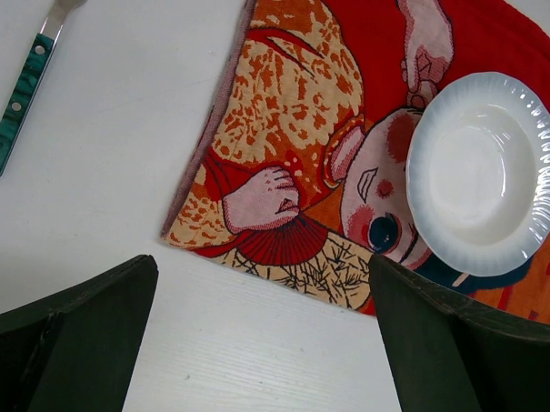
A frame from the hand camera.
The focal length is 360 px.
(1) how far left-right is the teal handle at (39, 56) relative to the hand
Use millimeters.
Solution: left 172
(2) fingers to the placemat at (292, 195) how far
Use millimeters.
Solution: 190
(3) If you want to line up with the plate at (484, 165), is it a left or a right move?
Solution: right
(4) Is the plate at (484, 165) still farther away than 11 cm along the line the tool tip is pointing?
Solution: Yes.
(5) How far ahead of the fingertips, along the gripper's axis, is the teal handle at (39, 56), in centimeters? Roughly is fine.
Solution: 19
